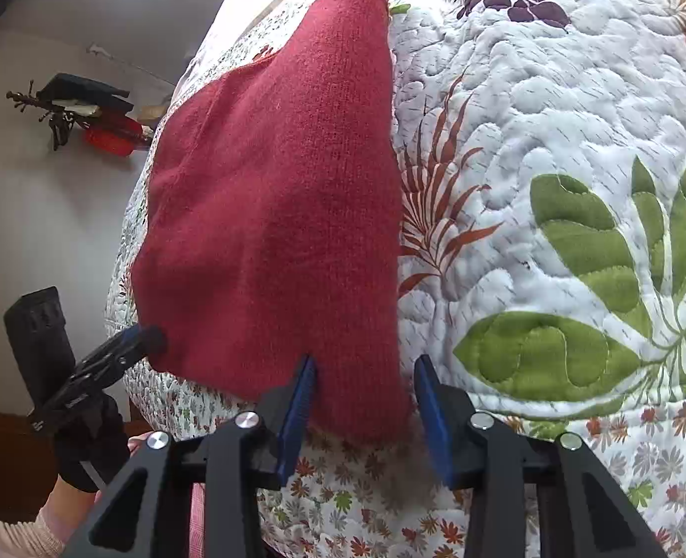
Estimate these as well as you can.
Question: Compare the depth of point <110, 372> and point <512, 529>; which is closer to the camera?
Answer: Point <512, 529>

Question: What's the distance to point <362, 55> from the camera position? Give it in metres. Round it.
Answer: 0.13 meters

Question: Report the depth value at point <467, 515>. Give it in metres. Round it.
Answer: 0.09 meters

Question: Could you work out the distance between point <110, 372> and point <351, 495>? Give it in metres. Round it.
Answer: 0.18 meters

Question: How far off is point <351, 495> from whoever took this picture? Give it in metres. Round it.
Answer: 0.13 meters

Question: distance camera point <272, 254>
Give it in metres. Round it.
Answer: 0.13 meters

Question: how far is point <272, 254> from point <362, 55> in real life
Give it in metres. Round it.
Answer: 0.11 meters

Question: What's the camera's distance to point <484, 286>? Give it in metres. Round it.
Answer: 0.11 meters

